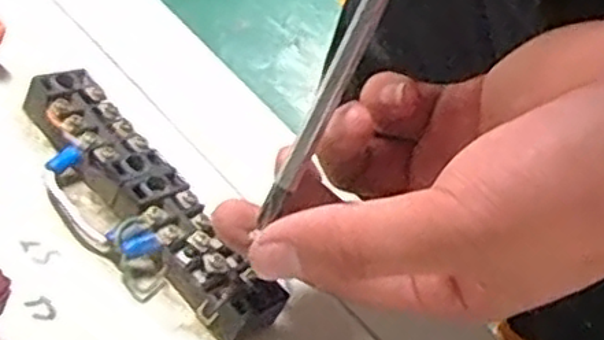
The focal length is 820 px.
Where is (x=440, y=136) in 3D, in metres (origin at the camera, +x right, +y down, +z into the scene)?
(0.047, -0.011, 0.278)

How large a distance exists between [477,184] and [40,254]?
0.137 m

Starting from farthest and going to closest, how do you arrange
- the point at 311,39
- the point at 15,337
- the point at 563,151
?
1. the point at 311,39
2. the point at 15,337
3. the point at 563,151

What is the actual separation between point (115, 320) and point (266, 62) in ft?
4.045

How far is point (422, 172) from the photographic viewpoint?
0.276 metres

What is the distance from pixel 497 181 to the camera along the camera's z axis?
0.214 meters

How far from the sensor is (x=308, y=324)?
28.8cm

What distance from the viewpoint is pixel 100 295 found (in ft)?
0.850

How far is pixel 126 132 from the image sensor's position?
0.297m

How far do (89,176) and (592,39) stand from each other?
0.558 ft

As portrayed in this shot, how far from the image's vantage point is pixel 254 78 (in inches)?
57.20

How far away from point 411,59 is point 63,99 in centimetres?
36.7

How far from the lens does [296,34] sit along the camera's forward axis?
1476 millimetres

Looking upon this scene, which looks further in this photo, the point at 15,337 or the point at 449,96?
the point at 449,96

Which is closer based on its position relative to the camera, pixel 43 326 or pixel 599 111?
pixel 599 111

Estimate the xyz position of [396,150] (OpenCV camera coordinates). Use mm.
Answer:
(33, -7, 284)

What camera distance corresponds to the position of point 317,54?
145.2 cm

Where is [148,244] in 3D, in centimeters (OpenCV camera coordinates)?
(-4.9, 2.4, 26.8)

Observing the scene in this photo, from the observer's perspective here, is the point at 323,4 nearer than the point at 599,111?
No

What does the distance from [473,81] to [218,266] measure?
0.106 metres

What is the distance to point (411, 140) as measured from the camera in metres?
0.284

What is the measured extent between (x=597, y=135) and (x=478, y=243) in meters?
0.041

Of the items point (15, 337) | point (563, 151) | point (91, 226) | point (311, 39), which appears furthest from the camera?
point (311, 39)
